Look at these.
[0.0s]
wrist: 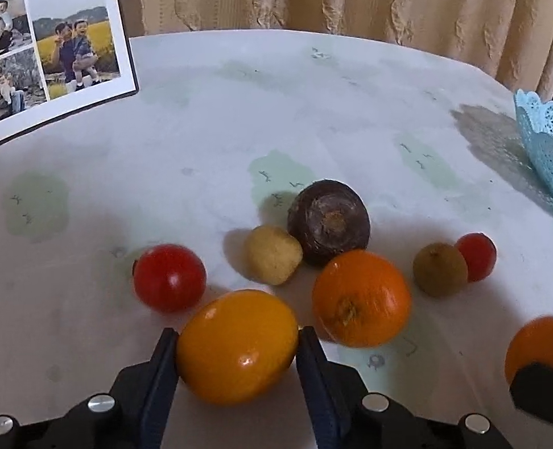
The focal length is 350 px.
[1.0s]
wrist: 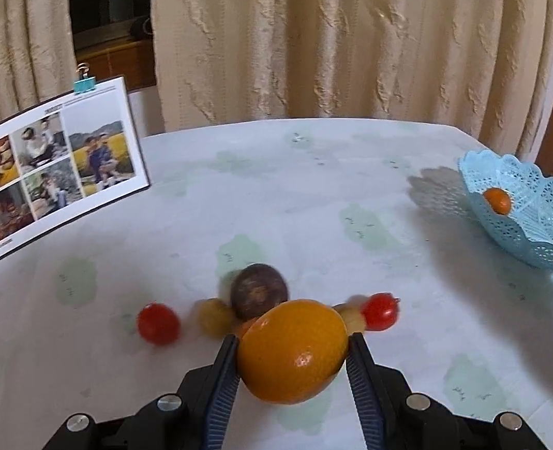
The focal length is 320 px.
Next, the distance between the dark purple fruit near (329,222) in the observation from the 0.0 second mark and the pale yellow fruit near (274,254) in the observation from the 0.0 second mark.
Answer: 3.3 cm
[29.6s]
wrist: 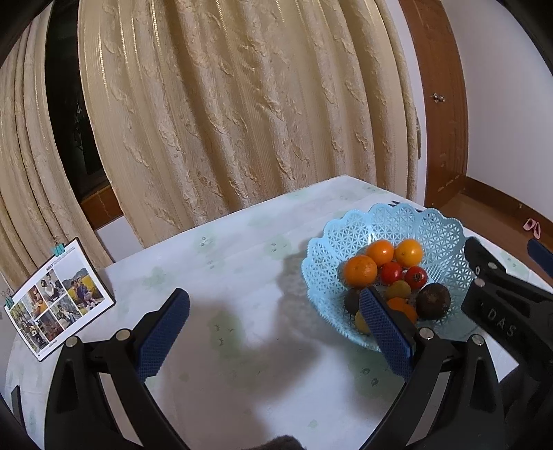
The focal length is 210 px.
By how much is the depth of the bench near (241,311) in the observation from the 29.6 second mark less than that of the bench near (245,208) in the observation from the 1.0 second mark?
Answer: 7.7 cm
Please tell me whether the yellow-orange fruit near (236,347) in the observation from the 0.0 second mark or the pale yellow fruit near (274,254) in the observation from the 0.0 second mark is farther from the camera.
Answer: The pale yellow fruit
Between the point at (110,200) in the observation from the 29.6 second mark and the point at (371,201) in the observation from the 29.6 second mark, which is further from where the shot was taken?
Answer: The point at (110,200) in the observation from the 29.6 second mark
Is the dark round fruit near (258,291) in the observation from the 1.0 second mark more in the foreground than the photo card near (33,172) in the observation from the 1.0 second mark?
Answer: Yes
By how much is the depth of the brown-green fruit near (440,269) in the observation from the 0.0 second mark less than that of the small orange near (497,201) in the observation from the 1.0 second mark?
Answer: 14.4 cm
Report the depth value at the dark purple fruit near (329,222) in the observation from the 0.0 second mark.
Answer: 16.2 cm
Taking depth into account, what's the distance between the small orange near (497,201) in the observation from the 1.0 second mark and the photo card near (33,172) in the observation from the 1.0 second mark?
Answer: 52.7 cm
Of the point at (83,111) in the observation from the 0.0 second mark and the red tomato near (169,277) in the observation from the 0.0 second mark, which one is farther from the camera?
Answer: The point at (83,111) in the observation from the 0.0 second mark
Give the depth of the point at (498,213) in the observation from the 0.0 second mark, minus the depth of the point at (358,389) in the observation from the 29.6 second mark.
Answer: 8.7 cm
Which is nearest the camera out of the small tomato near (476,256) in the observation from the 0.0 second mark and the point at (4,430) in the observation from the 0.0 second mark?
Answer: The point at (4,430) in the observation from the 0.0 second mark
